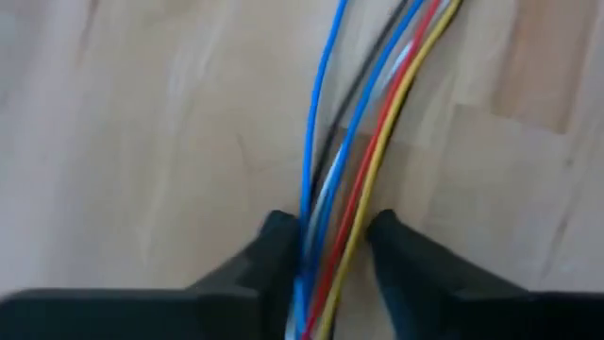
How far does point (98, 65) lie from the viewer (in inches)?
3.16

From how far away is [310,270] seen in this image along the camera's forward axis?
85 millimetres

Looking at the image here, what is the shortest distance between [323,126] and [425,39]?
0.117ft

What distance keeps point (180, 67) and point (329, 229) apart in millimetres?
59

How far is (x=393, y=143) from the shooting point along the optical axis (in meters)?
0.082

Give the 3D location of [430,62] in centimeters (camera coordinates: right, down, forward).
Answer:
(3.4, -2.9, 8.2)

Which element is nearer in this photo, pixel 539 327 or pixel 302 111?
pixel 539 327

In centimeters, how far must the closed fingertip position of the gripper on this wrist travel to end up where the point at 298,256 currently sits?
2.3

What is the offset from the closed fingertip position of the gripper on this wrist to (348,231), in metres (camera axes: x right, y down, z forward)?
(0.002, -0.003, -0.026)

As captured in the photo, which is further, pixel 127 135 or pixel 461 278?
pixel 127 135

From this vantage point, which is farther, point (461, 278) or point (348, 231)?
point (348, 231)

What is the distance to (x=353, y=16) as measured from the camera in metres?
0.082

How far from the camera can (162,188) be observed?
0.263ft

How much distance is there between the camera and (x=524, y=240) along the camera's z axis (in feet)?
0.289

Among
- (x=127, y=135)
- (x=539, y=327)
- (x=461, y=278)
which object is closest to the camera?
(x=539, y=327)

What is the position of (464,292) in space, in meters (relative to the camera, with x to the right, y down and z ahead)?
(0.029, 0.021, 0.054)

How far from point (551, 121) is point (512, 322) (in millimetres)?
71

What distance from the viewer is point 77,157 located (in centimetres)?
8.0

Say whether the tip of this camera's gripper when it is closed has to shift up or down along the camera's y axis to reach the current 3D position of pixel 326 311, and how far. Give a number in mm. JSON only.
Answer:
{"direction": "down", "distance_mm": 19}

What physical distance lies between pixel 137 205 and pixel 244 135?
3.4 centimetres

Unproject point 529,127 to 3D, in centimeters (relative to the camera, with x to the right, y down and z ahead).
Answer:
(6.4, -1.3, 8.6)

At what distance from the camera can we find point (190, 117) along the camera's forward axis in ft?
0.262

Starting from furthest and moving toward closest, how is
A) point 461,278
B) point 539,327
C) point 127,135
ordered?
1. point 127,135
2. point 461,278
3. point 539,327

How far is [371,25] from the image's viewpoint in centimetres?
8.1

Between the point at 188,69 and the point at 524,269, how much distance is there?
0.110 metres

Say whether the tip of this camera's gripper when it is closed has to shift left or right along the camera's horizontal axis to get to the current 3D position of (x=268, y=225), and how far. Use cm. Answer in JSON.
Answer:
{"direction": "left", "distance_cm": 2.0}
